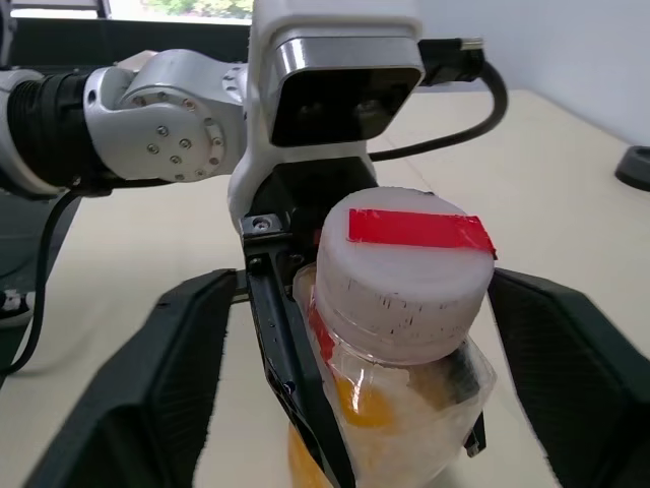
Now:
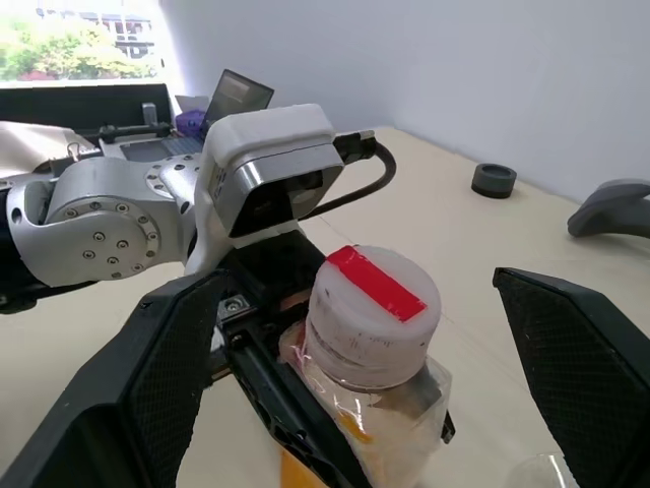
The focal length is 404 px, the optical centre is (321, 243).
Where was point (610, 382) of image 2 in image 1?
on the gripper
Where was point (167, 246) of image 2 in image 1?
[231, 156]
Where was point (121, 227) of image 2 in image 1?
[185, 124]
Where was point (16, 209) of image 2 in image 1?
[92, 92]
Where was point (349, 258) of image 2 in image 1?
moved
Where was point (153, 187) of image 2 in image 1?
[226, 88]
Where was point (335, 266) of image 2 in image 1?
moved
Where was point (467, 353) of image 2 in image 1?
hidden
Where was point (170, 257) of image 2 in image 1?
[229, 168]
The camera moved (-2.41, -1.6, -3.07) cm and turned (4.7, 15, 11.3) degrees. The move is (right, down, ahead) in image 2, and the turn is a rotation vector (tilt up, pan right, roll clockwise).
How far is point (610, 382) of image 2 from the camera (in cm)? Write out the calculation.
In image 1: it moves with the camera, so can't triangulate
Depth by eye ≈ 6.4 cm
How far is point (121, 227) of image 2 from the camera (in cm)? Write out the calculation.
In image 1: (185, 124)
Lens distortion: small
With the camera's turn undone = (185, 124) rotated by (-4.7, -15, -11.3) degrees = (36, 188)
Disparity in x = 36 - 121 = -85 px
Pixels from centre = 36 - 321 = -285 px
Depth = (focal length · move right - pixels from centre · move ahead) / disparity = (404 · (-2.41) - (-285) · (-3.07)) / (-85) = (-973.64 - 874.95) / (-85) = -1848.59 / (-85) = 21.7 cm
